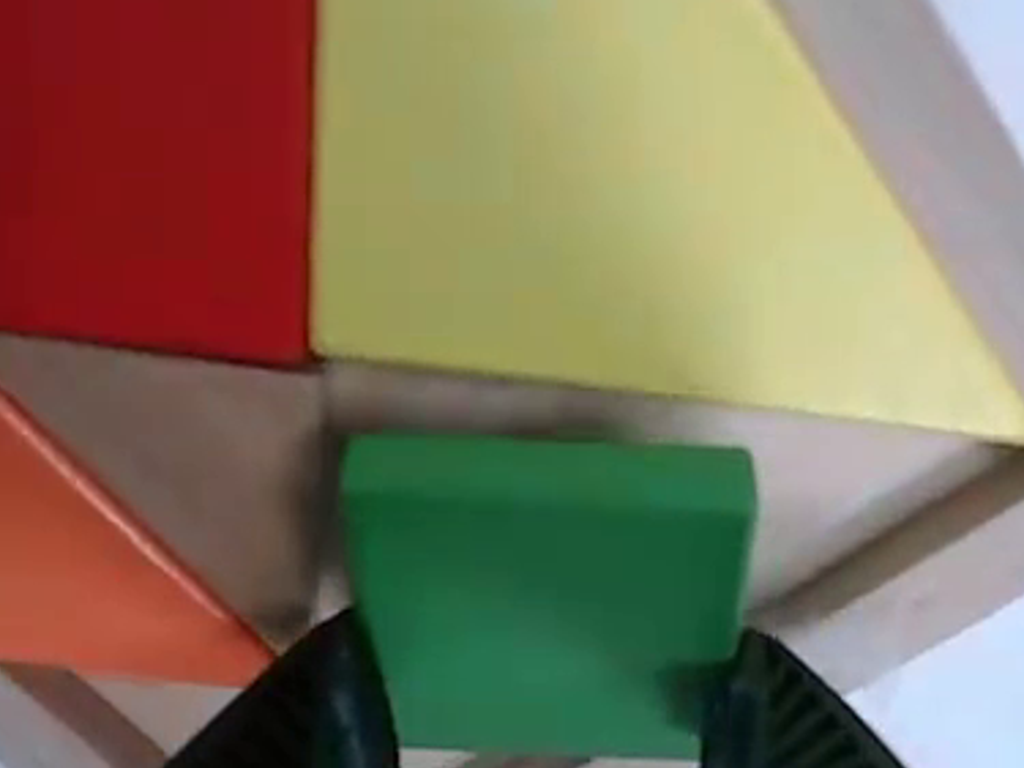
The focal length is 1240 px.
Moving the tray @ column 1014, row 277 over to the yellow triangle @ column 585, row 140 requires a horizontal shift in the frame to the left.
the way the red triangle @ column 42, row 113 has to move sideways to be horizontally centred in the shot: right.
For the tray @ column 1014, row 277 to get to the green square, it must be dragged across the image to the left.
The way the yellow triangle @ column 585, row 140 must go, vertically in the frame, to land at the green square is down.
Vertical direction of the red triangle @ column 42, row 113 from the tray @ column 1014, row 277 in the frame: up
